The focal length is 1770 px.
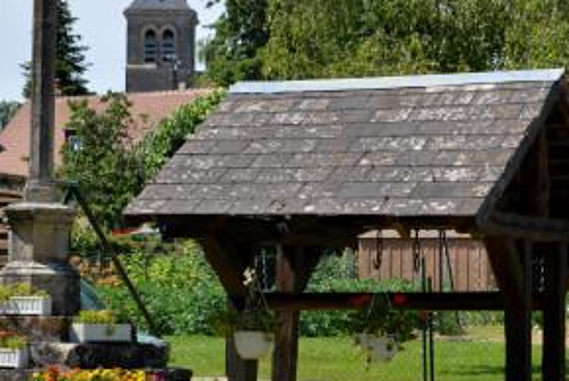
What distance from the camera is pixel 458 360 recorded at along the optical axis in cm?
2493

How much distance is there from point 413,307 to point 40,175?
7016 millimetres

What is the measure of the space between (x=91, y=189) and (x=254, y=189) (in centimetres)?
3646

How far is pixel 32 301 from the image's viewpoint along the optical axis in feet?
59.0

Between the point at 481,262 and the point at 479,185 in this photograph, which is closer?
the point at 479,185

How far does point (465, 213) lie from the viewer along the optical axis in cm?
1159

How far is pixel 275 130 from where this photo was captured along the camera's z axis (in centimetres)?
1335

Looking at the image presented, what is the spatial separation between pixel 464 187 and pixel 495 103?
3.50 ft

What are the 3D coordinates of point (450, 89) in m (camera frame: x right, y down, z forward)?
(1.23, -0.75, 13.07)

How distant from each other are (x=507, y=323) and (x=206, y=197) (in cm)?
235

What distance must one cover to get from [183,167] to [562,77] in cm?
289

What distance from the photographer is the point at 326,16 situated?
2472cm

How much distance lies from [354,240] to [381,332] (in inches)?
30.2

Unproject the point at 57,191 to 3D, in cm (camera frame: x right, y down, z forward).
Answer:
(-246, 1, 1934)

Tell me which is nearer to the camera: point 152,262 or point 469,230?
point 469,230

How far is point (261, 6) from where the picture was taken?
183 ft

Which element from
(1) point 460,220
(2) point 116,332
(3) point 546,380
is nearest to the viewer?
(1) point 460,220

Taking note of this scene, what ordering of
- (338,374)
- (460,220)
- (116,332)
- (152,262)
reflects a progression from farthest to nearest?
(152,262)
(338,374)
(116,332)
(460,220)

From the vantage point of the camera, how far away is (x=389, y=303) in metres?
13.1

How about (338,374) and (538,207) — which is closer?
(538,207)

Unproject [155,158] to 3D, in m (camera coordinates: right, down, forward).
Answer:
(-3.55, -0.90, 49.10)

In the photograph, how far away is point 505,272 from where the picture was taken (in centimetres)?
1252

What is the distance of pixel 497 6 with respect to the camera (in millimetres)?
22391
